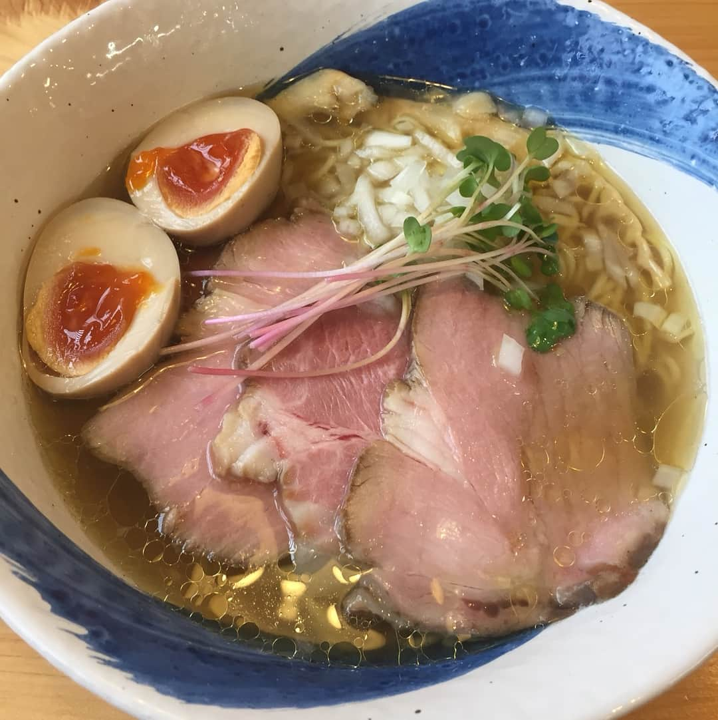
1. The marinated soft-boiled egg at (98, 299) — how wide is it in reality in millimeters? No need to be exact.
around 42mm
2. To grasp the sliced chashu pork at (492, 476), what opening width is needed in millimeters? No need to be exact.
around 76mm
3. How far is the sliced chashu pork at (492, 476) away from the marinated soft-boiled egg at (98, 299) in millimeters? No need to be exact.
around 115mm
